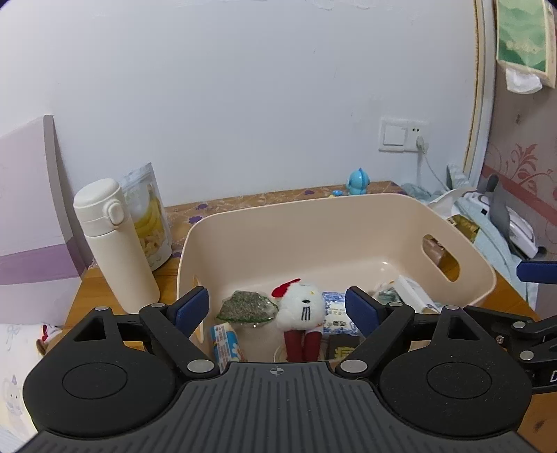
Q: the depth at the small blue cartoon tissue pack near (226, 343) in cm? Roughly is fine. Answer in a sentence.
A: The small blue cartoon tissue pack near (226, 343) appears at a camera distance of 22 cm.
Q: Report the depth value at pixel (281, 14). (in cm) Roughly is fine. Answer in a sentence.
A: In this image, the depth of pixel (281, 14) is roughly 40 cm.
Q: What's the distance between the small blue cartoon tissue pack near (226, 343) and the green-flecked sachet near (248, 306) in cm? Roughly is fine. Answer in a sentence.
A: The 3D distance between the small blue cartoon tissue pack near (226, 343) and the green-flecked sachet near (248, 306) comes to 7 cm.
